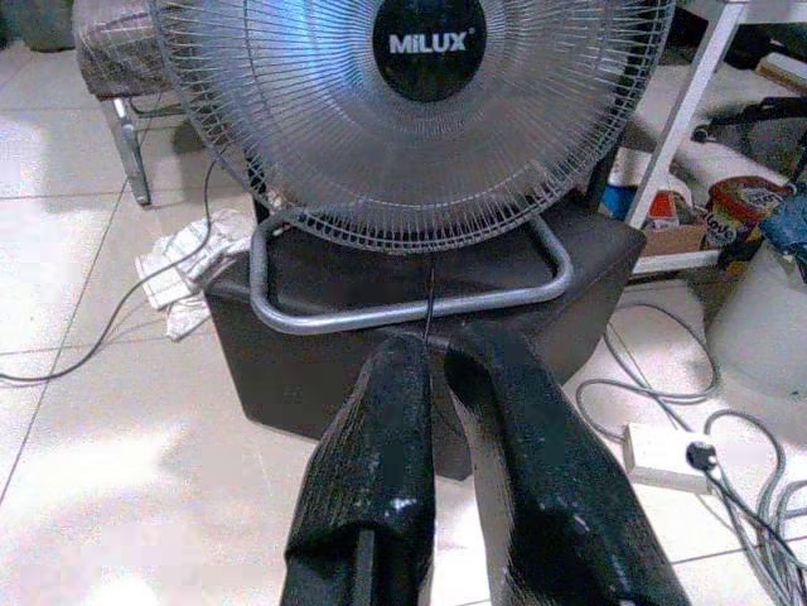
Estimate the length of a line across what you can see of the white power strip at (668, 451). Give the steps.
Actual size ≈ 9.4 cm
Opposite edges: (662, 486), (672, 429)
Size in pixels = √((672 − 662)² + (486 − 429)²) = 58 px
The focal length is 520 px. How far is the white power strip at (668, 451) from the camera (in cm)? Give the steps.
Distance = focal length × actual size / size in pixels = 520 × 9.4 / 58 = 84.3 cm
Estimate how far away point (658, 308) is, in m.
1.121
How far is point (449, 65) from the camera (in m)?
0.436
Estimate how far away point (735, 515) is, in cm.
80.5
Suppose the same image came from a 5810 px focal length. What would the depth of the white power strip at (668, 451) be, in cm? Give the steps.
Distance = focal length × actual size / size in pixels = 5810 × 9.4 / 58 = 941.6 cm
